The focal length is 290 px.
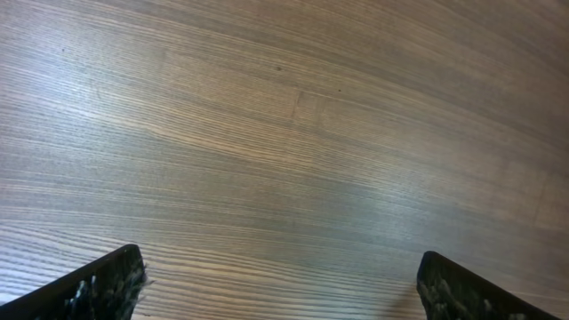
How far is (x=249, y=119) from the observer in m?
0.356

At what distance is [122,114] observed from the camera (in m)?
0.317

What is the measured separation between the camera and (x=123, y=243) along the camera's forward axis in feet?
1.066

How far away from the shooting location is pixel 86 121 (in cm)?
30.8

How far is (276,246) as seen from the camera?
0.376 meters

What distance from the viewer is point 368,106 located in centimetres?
40.1

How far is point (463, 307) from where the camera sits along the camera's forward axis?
2.88 inches

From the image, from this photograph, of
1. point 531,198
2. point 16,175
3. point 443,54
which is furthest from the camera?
point 531,198

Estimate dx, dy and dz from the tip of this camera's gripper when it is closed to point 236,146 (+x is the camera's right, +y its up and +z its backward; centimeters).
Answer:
(-5.9, 5.1, -25.8)

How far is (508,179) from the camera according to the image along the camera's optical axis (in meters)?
0.482

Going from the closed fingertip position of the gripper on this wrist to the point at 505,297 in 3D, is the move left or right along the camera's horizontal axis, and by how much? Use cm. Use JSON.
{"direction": "right", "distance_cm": 5.0}

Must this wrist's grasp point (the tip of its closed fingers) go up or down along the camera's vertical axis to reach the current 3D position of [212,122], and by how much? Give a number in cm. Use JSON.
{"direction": "up", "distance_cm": 8.0}

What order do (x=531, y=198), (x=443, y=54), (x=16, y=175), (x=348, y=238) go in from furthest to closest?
1. (x=531, y=198)
2. (x=443, y=54)
3. (x=348, y=238)
4. (x=16, y=175)

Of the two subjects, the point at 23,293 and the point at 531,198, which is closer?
the point at 23,293

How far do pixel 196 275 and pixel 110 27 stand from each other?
0.298 m

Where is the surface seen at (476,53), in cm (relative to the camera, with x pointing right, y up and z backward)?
(30.1, 16.8, -44.8)

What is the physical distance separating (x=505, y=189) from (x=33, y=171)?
662 millimetres

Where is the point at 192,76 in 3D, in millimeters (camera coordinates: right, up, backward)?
(-108, 98, -335)

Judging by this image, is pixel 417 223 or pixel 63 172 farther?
pixel 417 223

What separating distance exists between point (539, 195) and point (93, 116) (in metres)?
0.694

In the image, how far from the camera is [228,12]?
342 mm

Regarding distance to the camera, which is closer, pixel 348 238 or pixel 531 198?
pixel 348 238

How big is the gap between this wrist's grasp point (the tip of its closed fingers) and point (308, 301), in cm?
33.9

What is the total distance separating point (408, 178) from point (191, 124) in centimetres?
31.3

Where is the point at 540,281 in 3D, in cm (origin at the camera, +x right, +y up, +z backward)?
(46.5, -21.9, -51.9)

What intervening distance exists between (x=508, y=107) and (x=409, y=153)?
0.683 feet

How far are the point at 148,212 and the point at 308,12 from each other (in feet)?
1.036
